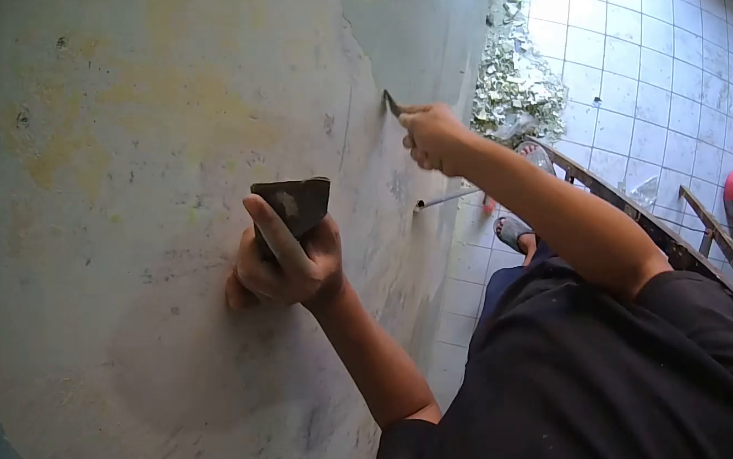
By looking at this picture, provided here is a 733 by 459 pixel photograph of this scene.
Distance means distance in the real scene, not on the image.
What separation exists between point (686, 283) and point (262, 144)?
413mm

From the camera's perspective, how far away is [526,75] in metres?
1.43

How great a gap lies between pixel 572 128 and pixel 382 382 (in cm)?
161.2

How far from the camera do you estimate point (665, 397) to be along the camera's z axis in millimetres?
142

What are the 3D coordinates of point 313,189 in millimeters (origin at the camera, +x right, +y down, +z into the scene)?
(-38, -28, 236)

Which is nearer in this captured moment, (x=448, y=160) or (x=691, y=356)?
(x=691, y=356)

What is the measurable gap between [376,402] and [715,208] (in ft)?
6.63

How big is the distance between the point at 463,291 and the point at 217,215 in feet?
5.60

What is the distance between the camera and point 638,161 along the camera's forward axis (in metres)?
1.31

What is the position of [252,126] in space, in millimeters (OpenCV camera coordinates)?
(-96, -83, 259)

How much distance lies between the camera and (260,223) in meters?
0.23

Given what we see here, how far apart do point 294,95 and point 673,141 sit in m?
1.89

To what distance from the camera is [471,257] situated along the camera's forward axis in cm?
182.8

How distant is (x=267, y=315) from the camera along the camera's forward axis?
32.6 centimetres

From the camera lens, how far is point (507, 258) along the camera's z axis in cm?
165.1

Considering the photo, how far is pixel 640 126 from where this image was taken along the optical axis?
1260mm

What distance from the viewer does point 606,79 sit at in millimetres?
1285

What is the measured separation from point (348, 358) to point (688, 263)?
0.61 m

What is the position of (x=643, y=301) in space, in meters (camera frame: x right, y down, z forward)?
(0.259, 0.069, 0.237)
